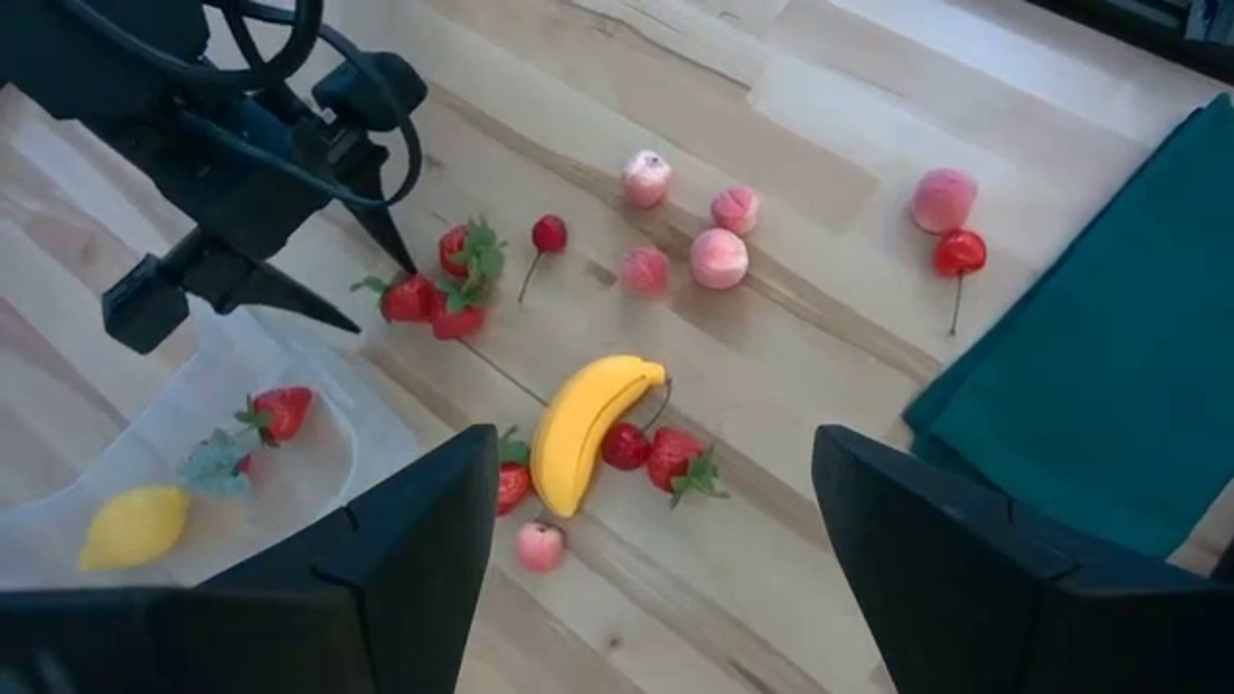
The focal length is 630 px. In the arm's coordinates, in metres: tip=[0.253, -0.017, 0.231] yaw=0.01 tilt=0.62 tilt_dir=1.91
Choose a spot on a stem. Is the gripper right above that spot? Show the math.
Stem: pixel (662, 407)
Spot straight below the gripper: (734, 475)
Error right in the picture ≈ -0.040 m
Error up in the picture ≈ 0.038 m
Picture right, in the arm's axes = (cos(yaw), sin(yaw)) = (cos(0.01), sin(0.01)) = (1.000, 0.010)
Picture up, in the arm's axes = (-sin(yaw), cos(yaw)) = (-0.010, 1.000)
Move = error right × picture right + error up × picture up = -0.040 × (1.000, 0.010) + 0.038 × (-0.010, 1.000) = (-0.040, 0.038) m
Goal = tip + move = (0.253, -0.017) + (-0.040, 0.038) = (0.213, 0.021) m
Length of the move = √((-0.040)² + 0.038²) = 0.055 m
Lined up (within 0.02 m)? 0.055 ≥ 0.02, so no
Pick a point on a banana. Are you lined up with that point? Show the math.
Banana: pixel (614, 378)
Spot straight below the gripper: (734, 475)
Error right in the picture ≈ -0.060 m
Error up in the picture ≈ 0.051 m
Picture right, in the arm's axes = (cos(yaw), sin(yaw)) = (cos(0.01), sin(0.01)) = (1.000, 0.010)
Picture up, in the arm's axes = (-sin(yaw), cos(yaw)) = (-0.010, 1.000)
Move = error right × picture right + error up × picture up = -0.060 × (1.000, 0.010) + 0.051 × (-0.010, 1.000) = (-0.061, 0.050) m
Goal = tip + move = (0.253, -0.017) + (-0.061, 0.050) = (0.192, 0.033) m
Length of the move = √((-0.061)² + 0.050²) = 0.079 m
Lined up (within 0.02 m)? 0.079 ≥ 0.02, so no
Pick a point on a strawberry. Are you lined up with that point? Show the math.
Strawberry: pixel (276, 411)
Spot straight below the gripper: (734, 475)
Error right in the picture ≈ -0.276 m
Error up in the picture ≈ 0.038 m
Picture right, in the arm's axes = (cos(yaw), sin(yaw)) = (cos(0.01), sin(0.01)) = (1.000, 0.010)
Picture up, in the arm's axes = (-sin(yaw), cos(yaw)) = (-0.010, 1.000)
Move = error right × picture right + error up × picture up = -0.276 × (1.000, 0.010) + 0.038 × (-0.010, 1.000) = (-0.276, 0.035) m
Goal = tip + move = (0.253, -0.017) + (-0.276, 0.035) = (-0.023, 0.018) m
Length of the move = √((-0.276)² + 0.035²) = 0.278 m
Lined up (within 0.02 m)? 0.278 ≥ 0.02, so no
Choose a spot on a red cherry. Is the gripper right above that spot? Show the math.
Red cherry: pixel (961, 243)
Spot straight below the gripper: (734, 475)
Error right in the picture ≈ 0.121 m
Error up in the picture ≈ 0.119 m
Picture right, in the arm's axes = (cos(yaw), sin(yaw)) = (cos(0.01), sin(0.01)) = (1.000, 0.010)
Picture up, in the arm's axes = (-sin(yaw), cos(yaw)) = (-0.010, 1.000)
Move = error right × picture right + error up × picture up = 0.121 × (1.000, 0.010) + 0.119 × (-0.010, 1.000) = (0.120, 0.120) m
Goal = tip + move = (0.253, -0.017) + (0.120, 0.120) = (0.373, 0.103) m
Length of the move = √(0.120² + 0.120²) = 0.170 m
Lined up (within 0.02 m)? 0.170 ≥ 0.02, so no
